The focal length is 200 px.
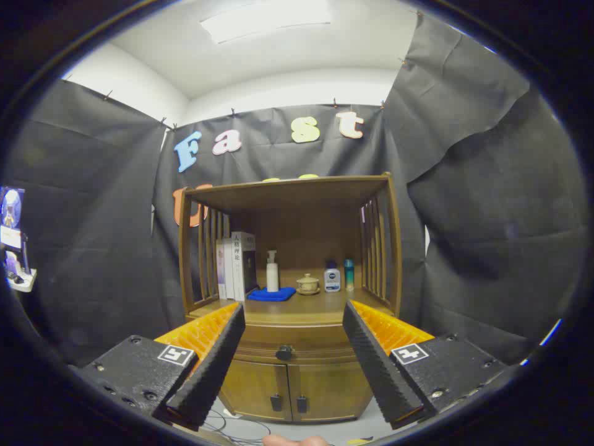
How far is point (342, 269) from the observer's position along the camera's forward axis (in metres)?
0.744

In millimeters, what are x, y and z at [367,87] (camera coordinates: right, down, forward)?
(826, -1842, 1678)

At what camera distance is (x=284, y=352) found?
1.146ft

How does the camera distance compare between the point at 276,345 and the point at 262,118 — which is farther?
the point at 262,118

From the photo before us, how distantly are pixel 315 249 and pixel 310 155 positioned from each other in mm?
797

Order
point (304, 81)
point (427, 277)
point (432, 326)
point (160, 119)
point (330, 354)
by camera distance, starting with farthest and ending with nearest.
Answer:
point (304, 81), point (160, 119), point (427, 277), point (432, 326), point (330, 354)

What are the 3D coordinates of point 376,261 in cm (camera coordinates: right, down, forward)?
(24.3, 13.2, 56.4)

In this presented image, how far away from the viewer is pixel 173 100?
178.2cm

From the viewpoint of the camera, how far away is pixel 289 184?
485 mm

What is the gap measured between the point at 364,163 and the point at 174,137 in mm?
1537

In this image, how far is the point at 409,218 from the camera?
1027mm

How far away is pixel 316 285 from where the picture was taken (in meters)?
0.682

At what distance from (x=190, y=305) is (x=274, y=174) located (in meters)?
1.013

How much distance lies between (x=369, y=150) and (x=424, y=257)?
860 mm

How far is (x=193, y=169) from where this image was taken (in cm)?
122.3

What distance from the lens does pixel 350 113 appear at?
4.293 feet

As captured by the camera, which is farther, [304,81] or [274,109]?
[304,81]

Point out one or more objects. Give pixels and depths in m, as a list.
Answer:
- drawer [291, 347]: 0.380 m
- bench [291, 308]: 0.533 m
- wooden cabinet [291, 371]: 0.356 m
